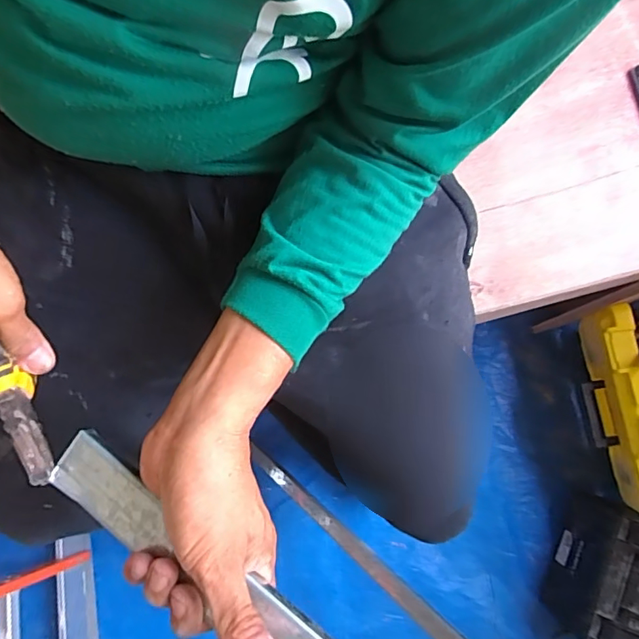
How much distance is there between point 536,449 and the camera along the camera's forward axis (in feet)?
3.668

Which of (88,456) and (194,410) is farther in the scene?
(88,456)

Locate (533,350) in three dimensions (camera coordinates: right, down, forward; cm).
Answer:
(51.5, 7.4, 116.6)

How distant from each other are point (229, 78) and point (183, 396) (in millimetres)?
191

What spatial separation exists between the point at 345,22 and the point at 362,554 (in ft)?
2.836

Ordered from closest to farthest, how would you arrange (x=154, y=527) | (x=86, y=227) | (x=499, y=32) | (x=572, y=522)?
(x=499, y=32) → (x=154, y=527) → (x=86, y=227) → (x=572, y=522)

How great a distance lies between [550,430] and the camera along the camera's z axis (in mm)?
1128

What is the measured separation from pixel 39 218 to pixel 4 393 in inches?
6.22

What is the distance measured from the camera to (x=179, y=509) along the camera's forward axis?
269 mm

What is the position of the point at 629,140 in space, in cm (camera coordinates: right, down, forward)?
(35.2, -20.3, 54.1)

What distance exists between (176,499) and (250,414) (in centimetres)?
6.2

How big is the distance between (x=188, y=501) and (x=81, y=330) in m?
0.218

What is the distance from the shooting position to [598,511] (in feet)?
3.179

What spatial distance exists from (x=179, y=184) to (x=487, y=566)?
3.491ft

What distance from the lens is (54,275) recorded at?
1.345 ft

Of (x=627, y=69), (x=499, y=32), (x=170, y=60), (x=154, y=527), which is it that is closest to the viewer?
(x=499, y=32)

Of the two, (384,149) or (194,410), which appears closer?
(194,410)

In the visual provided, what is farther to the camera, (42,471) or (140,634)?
(140,634)

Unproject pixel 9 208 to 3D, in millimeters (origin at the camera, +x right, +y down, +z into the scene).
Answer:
(-256, -93, 408)

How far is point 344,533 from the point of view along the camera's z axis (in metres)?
0.931

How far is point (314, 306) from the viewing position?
1.043ft

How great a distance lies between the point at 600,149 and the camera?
541 millimetres

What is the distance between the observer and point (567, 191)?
0.536m
